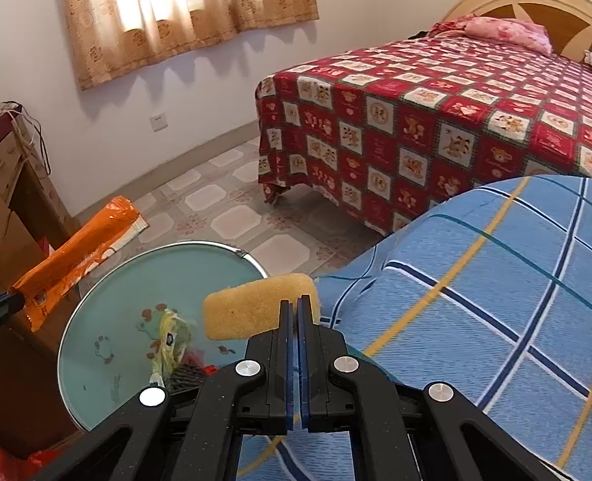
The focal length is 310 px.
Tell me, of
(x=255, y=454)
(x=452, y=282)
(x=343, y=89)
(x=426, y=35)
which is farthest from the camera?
(x=426, y=35)

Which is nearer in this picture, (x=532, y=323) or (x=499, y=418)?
(x=499, y=418)

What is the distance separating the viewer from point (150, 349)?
34.4 centimetres

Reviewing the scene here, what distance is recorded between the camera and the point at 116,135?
1.344 m

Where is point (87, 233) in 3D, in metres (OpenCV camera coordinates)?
(-0.175, -0.005, 0.215)

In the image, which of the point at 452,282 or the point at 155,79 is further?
the point at 155,79

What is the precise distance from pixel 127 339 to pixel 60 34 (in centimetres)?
149.8

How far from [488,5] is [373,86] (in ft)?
6.580

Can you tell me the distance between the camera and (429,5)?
5.883ft

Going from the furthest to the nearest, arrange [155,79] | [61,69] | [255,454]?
[155,79], [61,69], [255,454]

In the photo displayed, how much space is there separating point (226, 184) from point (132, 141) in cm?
58.9

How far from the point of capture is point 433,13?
1.819 m

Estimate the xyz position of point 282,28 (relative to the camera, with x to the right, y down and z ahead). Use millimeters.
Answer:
(-79, -1372, 1638)

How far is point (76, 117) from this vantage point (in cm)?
114.2

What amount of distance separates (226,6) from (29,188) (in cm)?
132.0

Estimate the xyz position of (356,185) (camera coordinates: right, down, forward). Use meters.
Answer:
(0.174, -0.158, 0.866)

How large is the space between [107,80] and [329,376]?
1.590 metres

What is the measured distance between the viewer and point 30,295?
0.619 ft

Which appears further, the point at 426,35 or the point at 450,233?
the point at 426,35

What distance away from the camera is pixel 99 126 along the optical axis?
1.252 meters

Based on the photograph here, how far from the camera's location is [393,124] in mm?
638

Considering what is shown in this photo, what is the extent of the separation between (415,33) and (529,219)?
2654mm

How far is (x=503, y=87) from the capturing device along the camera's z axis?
602 mm
